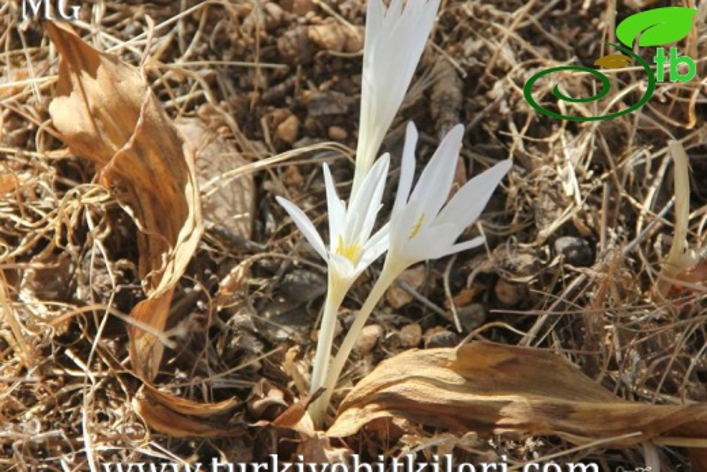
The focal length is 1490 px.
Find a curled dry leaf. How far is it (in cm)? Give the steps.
Pixel: (131, 172)
Endpoints: (68, 27), (155, 373)
Span in pixels = √((155 - 68)² + (373 - 27)²) = 357 px
Real span ≈ 10.4 cm
Distance from the camera = focal length × real span / span in pixels = 1490 × 10.4 / 357 = 43.4 cm
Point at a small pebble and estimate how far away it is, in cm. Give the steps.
Pixel: (411, 280)
Endpoints: (389, 304), (423, 264)
Span in pixels = √((423 - 389)² + (304 - 264)²) = 52 px
Real span ≈ 1.5 cm
Distance from the camera = focal length × real span / span in pixels = 1490 × 1.5 / 52 = 43.0 cm
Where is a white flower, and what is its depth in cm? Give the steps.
Pixel: (422, 226)
Endpoints: (316, 411), (462, 128)
Span in pixels = √((462 - 316)² + (411 - 128)²) = 318 px
Real span ≈ 8.0 cm
Distance from the camera = focal length × real span / span in pixels = 1490 × 8.0 / 318 = 37.5 cm
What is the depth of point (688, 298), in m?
0.424
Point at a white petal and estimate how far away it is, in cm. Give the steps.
Pixel: (405, 169)
Endpoints: (393, 216), (414, 123)
Span in pixels = √((414 - 393)² + (216 - 123)²) = 95 px
Real span ≈ 2.4 cm
Distance from the camera = focal length × real span / span in pixels = 1490 × 2.4 / 95 = 37.6 cm
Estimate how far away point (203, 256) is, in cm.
45.0
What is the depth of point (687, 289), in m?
0.433
